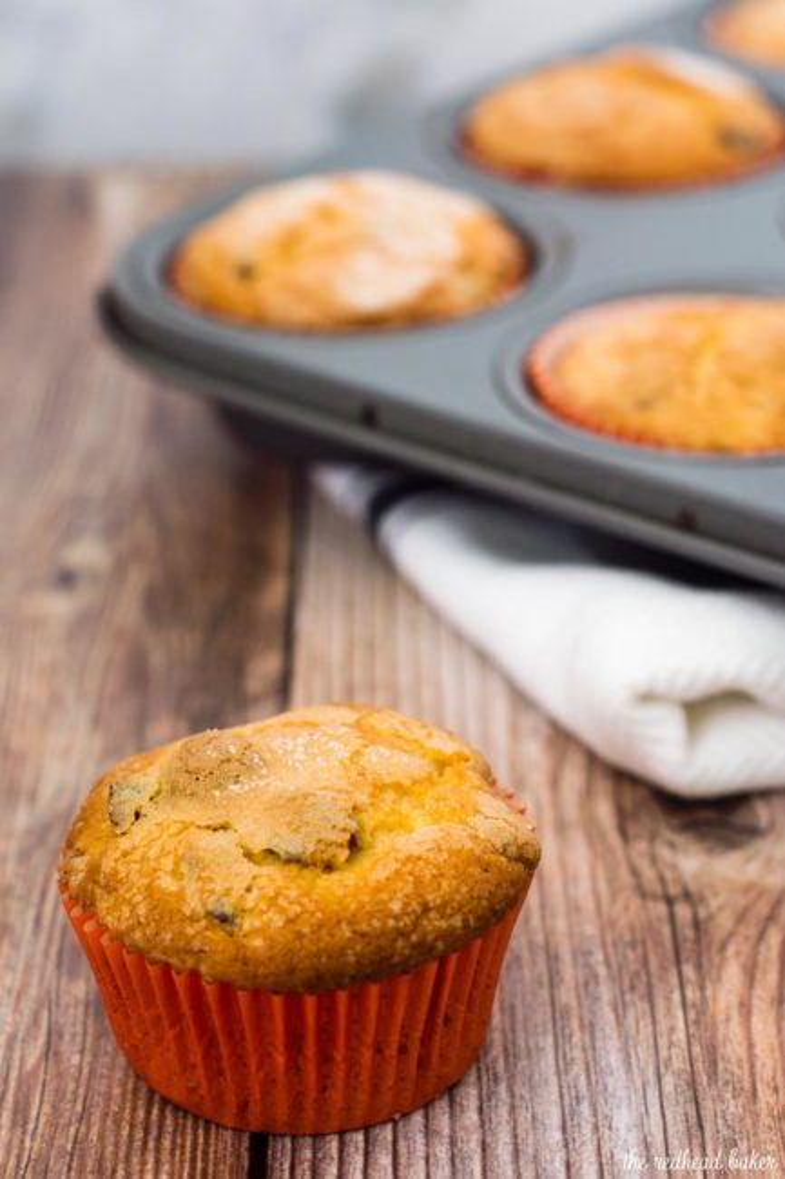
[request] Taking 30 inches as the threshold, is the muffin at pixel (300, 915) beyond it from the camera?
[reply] No
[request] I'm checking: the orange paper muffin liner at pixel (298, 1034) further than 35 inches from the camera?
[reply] No
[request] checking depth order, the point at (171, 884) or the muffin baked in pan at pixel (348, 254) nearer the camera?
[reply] point at (171, 884)
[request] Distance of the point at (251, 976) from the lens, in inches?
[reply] 15.2
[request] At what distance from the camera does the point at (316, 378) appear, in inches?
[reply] 21.4
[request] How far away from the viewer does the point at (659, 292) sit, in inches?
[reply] 22.4
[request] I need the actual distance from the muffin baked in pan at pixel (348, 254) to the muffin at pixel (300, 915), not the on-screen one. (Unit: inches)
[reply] 8.8
